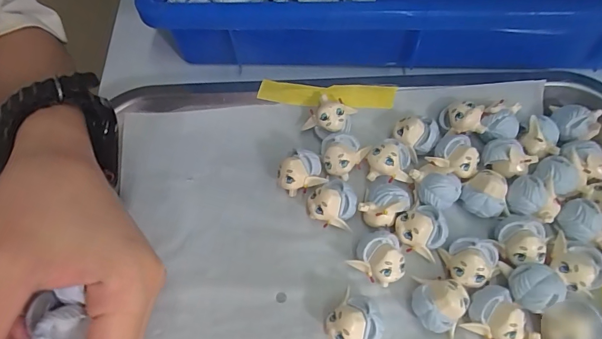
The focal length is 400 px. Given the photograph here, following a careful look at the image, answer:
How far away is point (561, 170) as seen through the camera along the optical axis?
0.755 ft

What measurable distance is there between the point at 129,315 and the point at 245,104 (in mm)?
164

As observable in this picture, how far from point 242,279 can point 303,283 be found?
35 millimetres

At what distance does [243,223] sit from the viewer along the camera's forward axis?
246 millimetres

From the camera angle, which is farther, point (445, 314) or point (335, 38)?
point (335, 38)

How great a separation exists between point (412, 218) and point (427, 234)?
12 millimetres

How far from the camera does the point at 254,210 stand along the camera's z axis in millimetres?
249

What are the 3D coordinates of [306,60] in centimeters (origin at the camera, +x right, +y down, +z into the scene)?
(0.4, -8.1, 29.7)

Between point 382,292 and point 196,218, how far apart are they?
0.393 feet

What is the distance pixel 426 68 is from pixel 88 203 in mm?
245

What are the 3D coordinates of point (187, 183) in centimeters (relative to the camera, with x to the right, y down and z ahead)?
(-7.4, 0.9, 25.6)

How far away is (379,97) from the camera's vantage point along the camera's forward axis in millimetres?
267

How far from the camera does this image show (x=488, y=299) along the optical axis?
0.199 metres

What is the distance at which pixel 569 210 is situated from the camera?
223 mm

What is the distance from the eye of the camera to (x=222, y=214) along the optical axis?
0.248 m

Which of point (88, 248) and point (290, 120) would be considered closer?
point (88, 248)

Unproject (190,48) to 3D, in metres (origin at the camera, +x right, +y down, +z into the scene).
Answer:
(-0.081, -0.089, 0.292)

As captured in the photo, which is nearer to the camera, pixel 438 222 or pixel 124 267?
pixel 124 267

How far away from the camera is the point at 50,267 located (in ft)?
0.475

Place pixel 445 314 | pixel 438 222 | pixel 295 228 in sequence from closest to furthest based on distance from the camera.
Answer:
pixel 445 314
pixel 438 222
pixel 295 228

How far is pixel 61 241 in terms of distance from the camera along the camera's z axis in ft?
0.487

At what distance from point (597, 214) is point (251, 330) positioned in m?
0.199

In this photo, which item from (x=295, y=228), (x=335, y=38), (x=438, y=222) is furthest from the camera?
(x=335, y=38)
